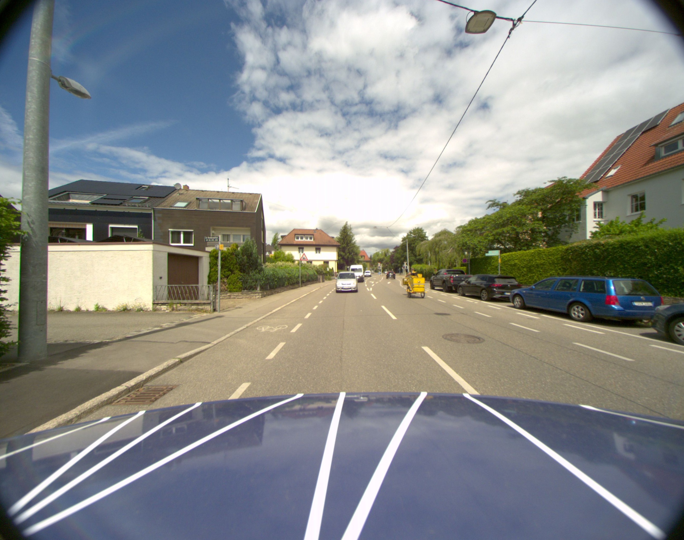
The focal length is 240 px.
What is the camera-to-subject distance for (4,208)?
143 inches

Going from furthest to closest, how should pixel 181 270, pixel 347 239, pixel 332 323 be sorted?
pixel 347 239 > pixel 181 270 > pixel 332 323

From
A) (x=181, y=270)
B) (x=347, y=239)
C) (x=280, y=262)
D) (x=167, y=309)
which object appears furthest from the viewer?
(x=347, y=239)

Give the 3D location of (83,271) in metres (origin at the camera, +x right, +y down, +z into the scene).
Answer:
(-10.06, -0.06, 9.29)

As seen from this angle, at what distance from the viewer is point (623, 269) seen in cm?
971

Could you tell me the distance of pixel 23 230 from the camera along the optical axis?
12.6 ft

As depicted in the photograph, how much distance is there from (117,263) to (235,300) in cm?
529

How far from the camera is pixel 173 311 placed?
9.19 metres

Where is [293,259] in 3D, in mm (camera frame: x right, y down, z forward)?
(-9266, -2473, 44511)

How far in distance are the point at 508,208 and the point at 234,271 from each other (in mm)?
23671

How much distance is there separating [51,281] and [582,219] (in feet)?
104

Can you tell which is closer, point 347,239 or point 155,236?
point 155,236

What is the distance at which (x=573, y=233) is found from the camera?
765 inches

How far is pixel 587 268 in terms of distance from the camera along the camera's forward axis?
11.2 meters

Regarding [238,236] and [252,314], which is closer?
[252,314]

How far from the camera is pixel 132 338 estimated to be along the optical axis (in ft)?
19.8

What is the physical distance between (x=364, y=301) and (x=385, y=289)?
8.45m

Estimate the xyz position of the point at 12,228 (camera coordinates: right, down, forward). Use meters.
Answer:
(-5.20, -0.69, 3.77)

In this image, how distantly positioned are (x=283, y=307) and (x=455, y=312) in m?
7.75

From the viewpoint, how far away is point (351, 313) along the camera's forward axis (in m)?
9.69

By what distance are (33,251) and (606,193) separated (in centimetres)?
2925

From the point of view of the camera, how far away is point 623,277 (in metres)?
9.69
